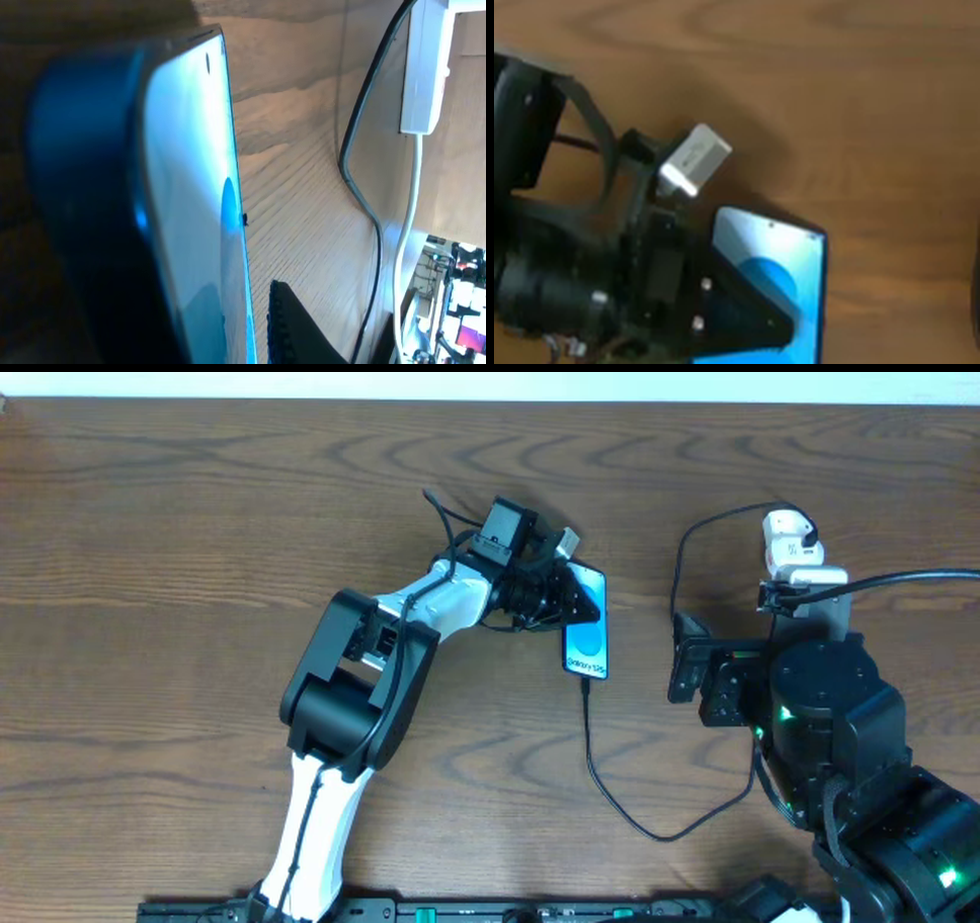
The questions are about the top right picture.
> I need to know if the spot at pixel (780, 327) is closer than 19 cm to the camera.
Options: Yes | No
No
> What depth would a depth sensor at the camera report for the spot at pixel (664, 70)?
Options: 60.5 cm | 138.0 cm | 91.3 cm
60.5 cm
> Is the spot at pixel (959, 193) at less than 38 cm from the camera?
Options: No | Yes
No
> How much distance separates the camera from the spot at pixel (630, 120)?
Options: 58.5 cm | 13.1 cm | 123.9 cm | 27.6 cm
58.5 cm
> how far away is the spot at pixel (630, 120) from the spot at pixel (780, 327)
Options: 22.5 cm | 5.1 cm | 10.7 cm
22.5 cm
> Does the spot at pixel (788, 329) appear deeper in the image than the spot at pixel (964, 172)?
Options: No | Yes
No
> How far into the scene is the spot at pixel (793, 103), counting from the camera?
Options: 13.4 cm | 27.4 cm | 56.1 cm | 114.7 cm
56.1 cm
